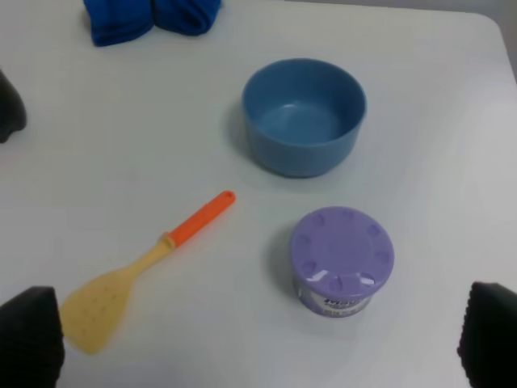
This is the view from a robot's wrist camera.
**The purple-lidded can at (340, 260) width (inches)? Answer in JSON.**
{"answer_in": 2.9}

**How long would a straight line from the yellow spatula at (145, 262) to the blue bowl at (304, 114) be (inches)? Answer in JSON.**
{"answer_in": 8.6}

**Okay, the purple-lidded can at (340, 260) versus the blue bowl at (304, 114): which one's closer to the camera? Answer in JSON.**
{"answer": "purple-lidded can"}

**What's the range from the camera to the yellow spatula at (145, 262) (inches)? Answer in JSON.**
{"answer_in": 15.9}

